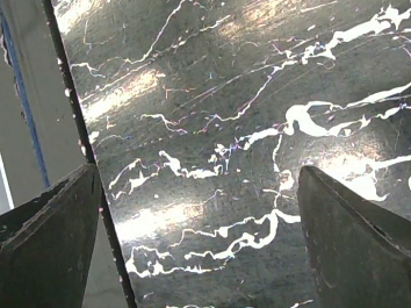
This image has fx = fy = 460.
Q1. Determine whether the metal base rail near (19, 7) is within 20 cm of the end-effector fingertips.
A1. No

